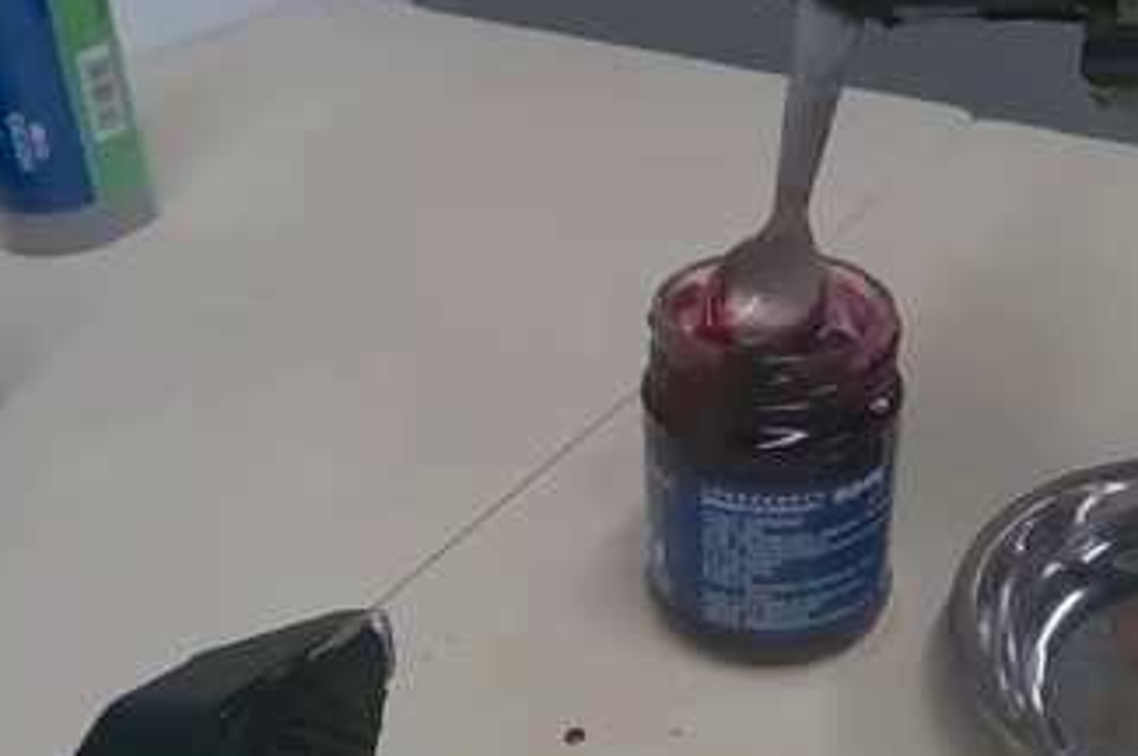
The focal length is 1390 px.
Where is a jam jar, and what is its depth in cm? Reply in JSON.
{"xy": [772, 442], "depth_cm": 28.1}
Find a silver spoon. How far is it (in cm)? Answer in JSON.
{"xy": [765, 295], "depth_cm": 28.5}
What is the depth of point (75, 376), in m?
0.427
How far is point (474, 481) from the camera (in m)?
0.379
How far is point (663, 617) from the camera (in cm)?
33.3
